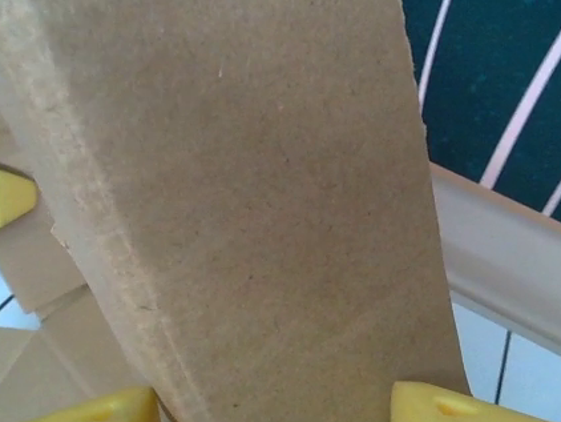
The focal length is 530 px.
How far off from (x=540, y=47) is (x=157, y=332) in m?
0.39

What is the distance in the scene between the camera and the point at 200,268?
74 mm

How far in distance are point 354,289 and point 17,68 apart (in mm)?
60

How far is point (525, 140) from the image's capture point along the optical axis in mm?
429

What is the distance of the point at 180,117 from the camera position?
0.07 meters

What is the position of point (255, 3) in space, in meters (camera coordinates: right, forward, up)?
(-0.003, 0.074, 0.029)

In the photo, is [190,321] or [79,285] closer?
[190,321]

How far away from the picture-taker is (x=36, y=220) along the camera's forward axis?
0.976 feet

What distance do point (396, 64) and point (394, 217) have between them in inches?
0.99

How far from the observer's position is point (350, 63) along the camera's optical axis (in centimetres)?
8.1

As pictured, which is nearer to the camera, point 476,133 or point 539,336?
point 476,133

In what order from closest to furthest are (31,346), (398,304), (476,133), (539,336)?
(398,304), (31,346), (476,133), (539,336)

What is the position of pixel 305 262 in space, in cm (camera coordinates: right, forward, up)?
(0.4, 8.3, -0.8)

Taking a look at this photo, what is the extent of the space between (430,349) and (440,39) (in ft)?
1.18

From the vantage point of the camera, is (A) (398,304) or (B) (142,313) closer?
(B) (142,313)

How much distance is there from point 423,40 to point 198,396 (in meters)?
0.40

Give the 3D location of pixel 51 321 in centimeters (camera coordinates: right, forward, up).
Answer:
(-14.3, 32.0, -6.9)

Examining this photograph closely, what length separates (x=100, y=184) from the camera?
66mm

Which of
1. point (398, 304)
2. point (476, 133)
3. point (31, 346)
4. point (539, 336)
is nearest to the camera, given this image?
point (398, 304)

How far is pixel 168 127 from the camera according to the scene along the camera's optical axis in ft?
0.23

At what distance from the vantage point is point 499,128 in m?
0.43

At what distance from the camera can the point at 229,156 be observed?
7.4 centimetres
